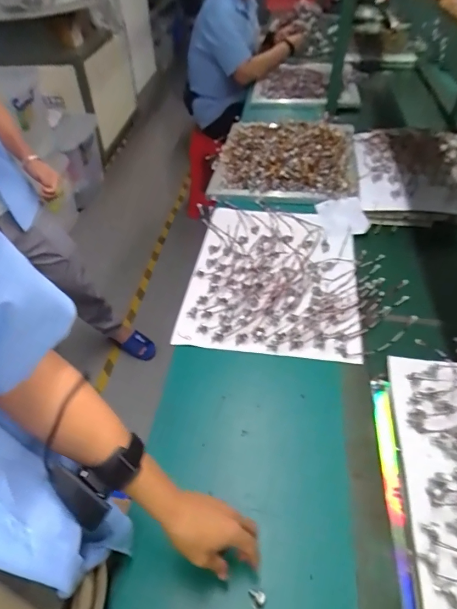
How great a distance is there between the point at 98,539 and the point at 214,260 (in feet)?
2.027

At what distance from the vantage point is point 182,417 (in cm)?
63.3

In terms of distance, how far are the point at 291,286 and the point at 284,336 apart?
0.141m

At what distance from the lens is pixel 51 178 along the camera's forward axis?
1.073 meters

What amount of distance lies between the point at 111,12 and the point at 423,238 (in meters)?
2.150

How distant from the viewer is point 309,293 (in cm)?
82.5

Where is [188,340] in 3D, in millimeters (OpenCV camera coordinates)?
(-76, 72, 749)

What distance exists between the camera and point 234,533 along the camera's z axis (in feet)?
1.355

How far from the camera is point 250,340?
740 millimetres

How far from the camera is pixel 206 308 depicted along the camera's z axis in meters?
0.798

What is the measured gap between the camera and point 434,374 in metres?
0.583

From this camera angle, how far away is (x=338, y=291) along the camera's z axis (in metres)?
0.824

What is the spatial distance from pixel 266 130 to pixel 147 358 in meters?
0.934

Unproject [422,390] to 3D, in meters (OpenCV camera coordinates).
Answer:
(0.277, 0.125, 0.569)

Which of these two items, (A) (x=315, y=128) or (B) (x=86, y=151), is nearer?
(A) (x=315, y=128)

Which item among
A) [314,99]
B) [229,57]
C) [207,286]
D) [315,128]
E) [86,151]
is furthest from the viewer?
[86,151]

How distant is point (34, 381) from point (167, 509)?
0.618ft

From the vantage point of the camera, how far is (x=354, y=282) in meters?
0.852

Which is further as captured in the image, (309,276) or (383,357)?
(309,276)

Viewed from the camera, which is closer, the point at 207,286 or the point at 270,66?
the point at 207,286

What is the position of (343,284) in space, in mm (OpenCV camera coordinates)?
(239, -38, 845)

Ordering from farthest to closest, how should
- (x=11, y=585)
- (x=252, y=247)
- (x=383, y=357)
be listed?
(x=252, y=247)
(x=383, y=357)
(x=11, y=585)

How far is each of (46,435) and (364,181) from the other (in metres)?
0.947
